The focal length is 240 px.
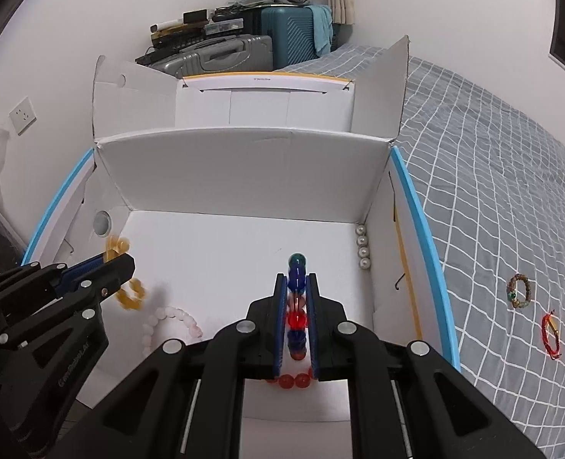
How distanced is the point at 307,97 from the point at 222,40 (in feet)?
1.661

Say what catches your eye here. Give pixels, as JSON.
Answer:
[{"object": "grey checked bedspread", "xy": [503, 204]}, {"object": "brown-green bead bracelet", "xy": [520, 290]}, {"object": "multicoloured bead bracelet", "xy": [296, 319]}]

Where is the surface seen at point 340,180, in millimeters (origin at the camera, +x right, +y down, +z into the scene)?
(58, -49, 226)

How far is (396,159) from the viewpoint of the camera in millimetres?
176

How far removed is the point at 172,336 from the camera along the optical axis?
0.653ft

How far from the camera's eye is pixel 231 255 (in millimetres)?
255

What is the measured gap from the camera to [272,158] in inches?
8.49

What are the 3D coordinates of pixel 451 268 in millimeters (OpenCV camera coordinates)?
(204, 49, 231)

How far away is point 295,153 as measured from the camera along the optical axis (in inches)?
8.22

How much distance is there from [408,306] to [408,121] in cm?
51.6

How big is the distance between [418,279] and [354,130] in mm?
304

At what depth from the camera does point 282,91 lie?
1.217ft

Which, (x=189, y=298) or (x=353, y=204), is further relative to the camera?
(x=353, y=204)

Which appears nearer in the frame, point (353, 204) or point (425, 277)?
point (425, 277)

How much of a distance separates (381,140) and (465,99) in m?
0.803

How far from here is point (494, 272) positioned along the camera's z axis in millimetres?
222

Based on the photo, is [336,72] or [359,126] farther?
[336,72]

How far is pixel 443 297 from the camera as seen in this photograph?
0.103 meters
